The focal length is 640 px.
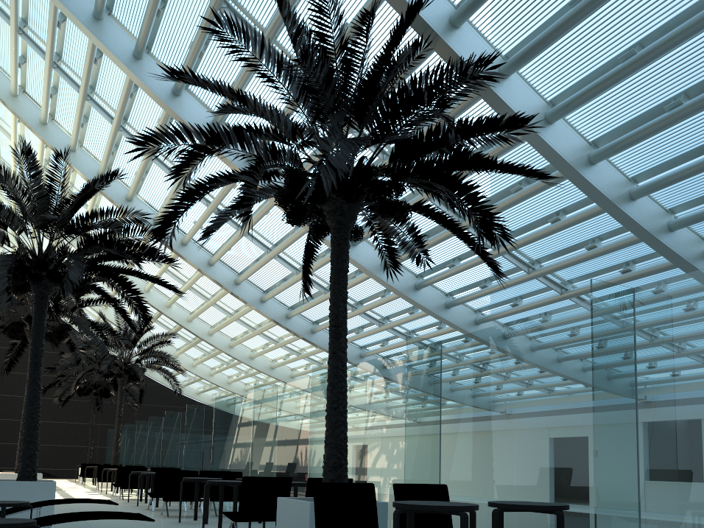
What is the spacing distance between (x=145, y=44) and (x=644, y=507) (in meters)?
12.2

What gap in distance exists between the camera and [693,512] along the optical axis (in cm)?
464

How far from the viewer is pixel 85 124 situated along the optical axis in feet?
59.1

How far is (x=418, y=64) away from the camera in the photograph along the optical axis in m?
10.2

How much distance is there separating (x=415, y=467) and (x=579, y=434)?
2.27 m

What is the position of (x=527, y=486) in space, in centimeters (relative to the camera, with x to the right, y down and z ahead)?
(178, 222, 620)

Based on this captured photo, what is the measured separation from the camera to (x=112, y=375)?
24930 millimetres

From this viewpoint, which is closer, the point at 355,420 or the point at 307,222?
the point at 307,222

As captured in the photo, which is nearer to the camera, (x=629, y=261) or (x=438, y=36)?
(x=438, y=36)

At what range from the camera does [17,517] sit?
10.1 meters

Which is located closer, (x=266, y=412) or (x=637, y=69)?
(x=637, y=69)

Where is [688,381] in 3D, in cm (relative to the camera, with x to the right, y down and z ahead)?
(264, 91, 495)

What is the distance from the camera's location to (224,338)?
25568mm

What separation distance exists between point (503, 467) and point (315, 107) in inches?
180

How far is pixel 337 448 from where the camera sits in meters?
7.48

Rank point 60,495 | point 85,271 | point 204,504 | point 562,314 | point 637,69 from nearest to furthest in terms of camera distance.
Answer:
point 562,314, point 637,69, point 204,504, point 85,271, point 60,495

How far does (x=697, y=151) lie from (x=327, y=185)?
6.15m

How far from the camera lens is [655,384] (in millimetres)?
5204

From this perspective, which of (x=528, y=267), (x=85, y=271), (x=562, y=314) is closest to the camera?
(x=562, y=314)

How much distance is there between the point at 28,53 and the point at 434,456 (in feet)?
49.4

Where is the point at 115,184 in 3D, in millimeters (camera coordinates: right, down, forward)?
(-6749, -2204, 19065)

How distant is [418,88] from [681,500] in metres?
5.27

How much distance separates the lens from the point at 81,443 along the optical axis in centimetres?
3332
